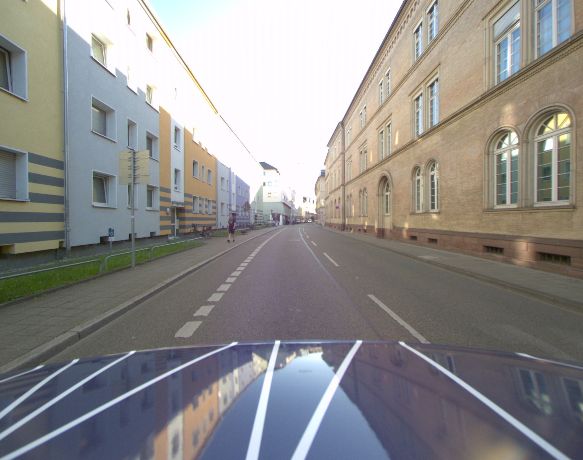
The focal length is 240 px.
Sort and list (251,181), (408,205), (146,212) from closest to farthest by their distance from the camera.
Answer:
(146,212) < (408,205) < (251,181)

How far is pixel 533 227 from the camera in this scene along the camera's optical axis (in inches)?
293

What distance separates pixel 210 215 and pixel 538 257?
67.1 feet

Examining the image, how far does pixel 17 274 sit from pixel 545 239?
14449 mm

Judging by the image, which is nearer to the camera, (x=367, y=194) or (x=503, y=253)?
(x=503, y=253)

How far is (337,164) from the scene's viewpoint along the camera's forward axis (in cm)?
3460

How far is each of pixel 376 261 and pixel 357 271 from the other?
8.52 feet

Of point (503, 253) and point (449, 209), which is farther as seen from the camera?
point (449, 209)

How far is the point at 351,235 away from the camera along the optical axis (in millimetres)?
24022

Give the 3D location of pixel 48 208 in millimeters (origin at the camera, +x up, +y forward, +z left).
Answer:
(657, 6909, 7400)

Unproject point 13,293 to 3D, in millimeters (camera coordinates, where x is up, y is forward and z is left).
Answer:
(-1235, 4498, 5477)

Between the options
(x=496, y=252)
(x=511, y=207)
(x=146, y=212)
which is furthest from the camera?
(x=146, y=212)

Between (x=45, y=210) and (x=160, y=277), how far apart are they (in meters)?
4.15

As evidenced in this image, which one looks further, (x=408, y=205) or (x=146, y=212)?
(x=408, y=205)

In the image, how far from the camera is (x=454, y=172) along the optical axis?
35.1 feet

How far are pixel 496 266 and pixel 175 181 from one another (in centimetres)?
1677

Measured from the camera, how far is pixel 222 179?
2574cm

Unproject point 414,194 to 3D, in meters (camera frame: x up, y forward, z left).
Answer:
(2.06, 14.26, -7.06)

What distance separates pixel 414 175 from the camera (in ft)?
46.4

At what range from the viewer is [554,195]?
7.01 m

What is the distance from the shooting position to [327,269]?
809 centimetres

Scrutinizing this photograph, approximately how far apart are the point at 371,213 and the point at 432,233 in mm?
9018

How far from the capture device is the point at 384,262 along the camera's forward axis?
10027mm
